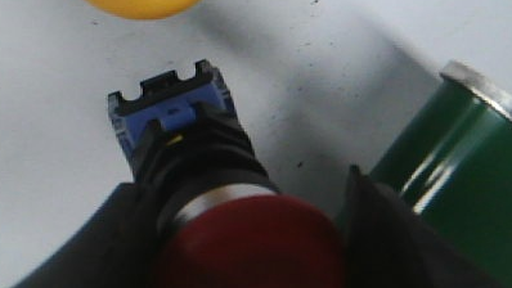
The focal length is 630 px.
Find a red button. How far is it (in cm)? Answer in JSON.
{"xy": [250, 275], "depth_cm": 11.0}
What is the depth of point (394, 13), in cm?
22.7
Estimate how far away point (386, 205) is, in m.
0.110
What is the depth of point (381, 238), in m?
0.106
